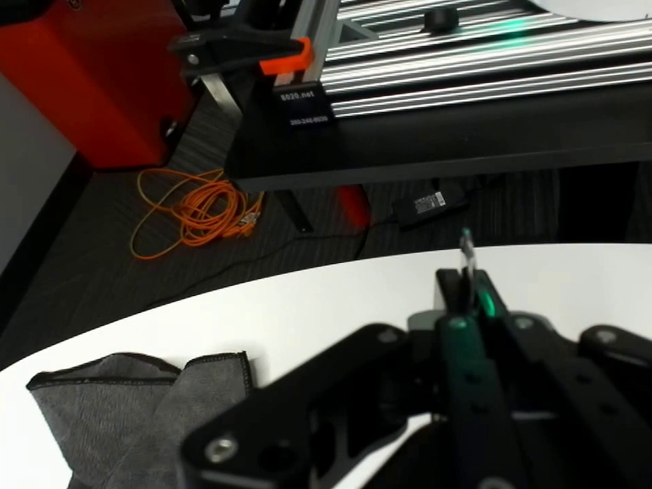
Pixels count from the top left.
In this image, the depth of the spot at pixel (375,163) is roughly 35cm.
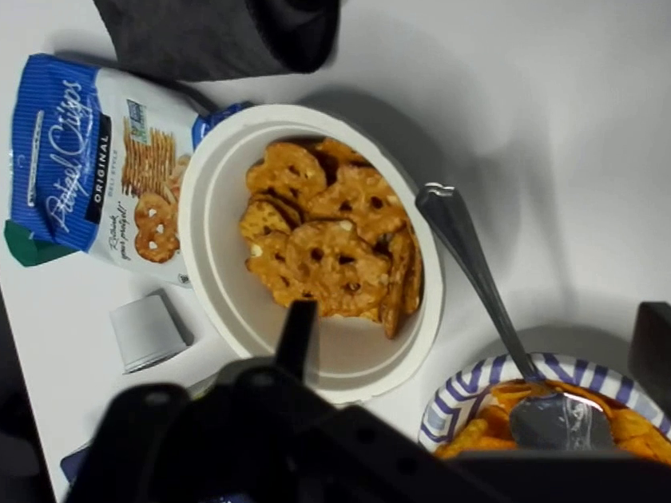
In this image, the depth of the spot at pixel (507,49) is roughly 26cm.
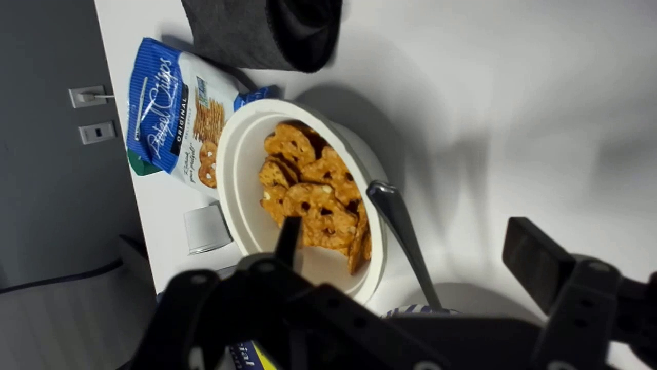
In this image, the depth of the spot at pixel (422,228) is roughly 26cm.
